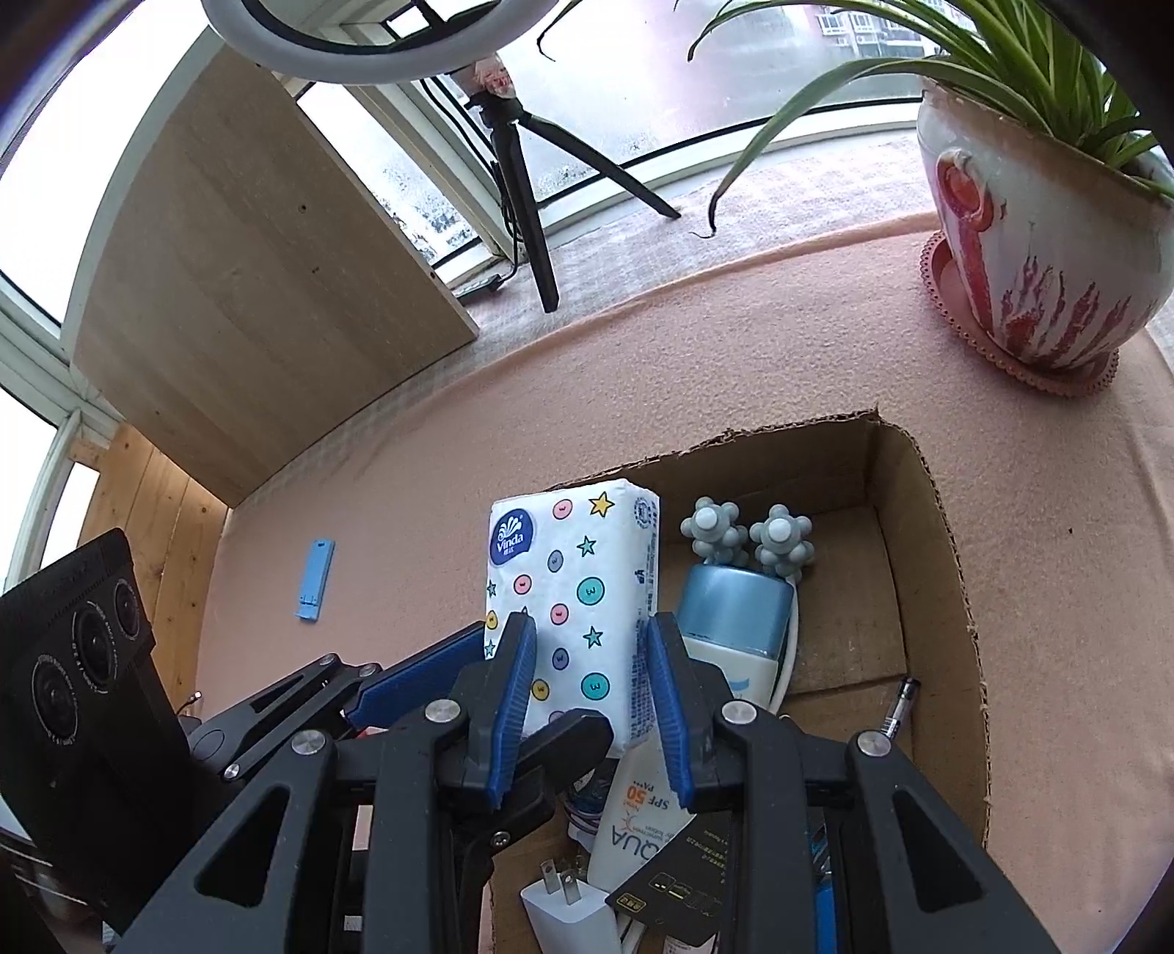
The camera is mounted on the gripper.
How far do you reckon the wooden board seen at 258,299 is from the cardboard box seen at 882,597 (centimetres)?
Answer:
About 53.8 cm apart.
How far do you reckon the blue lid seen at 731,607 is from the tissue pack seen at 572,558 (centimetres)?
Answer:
About 6.7 cm apart.
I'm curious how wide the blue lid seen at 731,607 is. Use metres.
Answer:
Close to 0.028 m.
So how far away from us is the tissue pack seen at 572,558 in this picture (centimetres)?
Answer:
That's 12.1 cm.
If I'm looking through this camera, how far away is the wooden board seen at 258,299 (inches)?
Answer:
Approximately 12.7 in.
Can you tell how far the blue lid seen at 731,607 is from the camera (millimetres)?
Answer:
About 153 mm from the camera.
